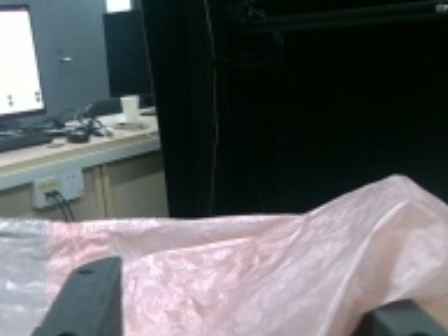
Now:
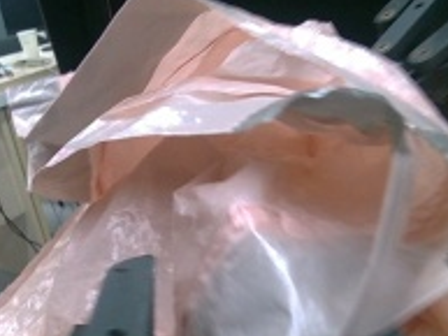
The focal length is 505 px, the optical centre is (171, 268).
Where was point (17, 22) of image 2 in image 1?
[122, 88]
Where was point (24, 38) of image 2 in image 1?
[127, 102]
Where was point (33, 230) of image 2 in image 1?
hidden
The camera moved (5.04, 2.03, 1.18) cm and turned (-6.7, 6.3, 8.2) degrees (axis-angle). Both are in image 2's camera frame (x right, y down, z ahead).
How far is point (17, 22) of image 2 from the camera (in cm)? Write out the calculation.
In image 1: (122, 88)
Lens distortion: small
Corrected for the turn = (122, 88) rotated by (6.7, -6.3, -8.2) degrees = (30, 28)
Disparity in x = 30 - 17 = 13 px
Pixels from centre = 30 - 171 = -141 px
Depth = (focal length * move right - pixels from centre * move ahead) / disparity = (505 * 5.04 - (-141) * 1.18) / 13 = (2545.2 - (-166.38)) / 13 = 2711.58 / 13 = 208.6 cm
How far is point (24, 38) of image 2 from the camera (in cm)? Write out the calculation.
In image 1: (127, 102)
Lens distortion: small
Corrected for the turn = (127, 102) rotated by (6.7, -6.3, -8.2) degrees = (38, 43)
Disparity in x = 38 - 24 = 14 px
Pixels from centre = 38 - 171 = -133 px
Depth = (focal length * move right - pixels from centre * move ahead) / disparity = (505 * 5.04 - (-133) * 1.18) / 14 = (2545.2 - (-156.94)) / 14 = 2702.14 / 14 = 193.0 cm
